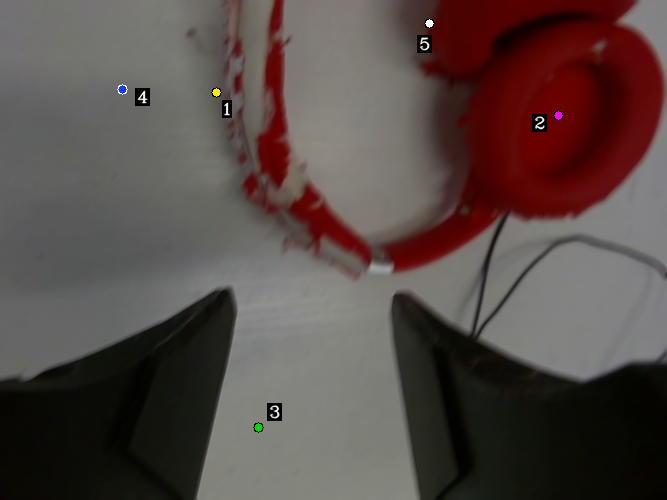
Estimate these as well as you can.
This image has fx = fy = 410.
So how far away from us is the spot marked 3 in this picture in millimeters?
229 millimeters
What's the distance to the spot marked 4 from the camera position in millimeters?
167 millimeters
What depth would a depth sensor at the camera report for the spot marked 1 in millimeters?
180 millimeters
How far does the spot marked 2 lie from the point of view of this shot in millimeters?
192 millimeters
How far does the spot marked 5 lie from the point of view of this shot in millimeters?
202 millimeters
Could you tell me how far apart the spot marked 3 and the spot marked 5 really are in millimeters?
232 millimeters
